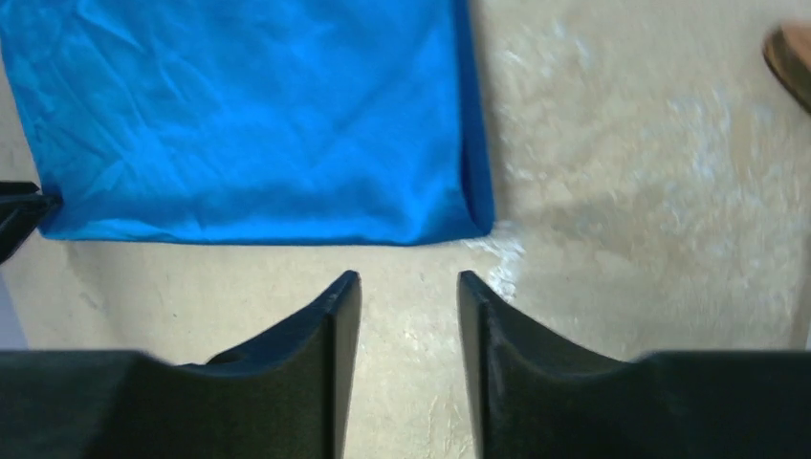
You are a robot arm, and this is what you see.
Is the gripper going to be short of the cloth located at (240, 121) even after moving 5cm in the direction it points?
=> Yes
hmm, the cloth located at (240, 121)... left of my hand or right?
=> The cloth located at (240, 121)? left.
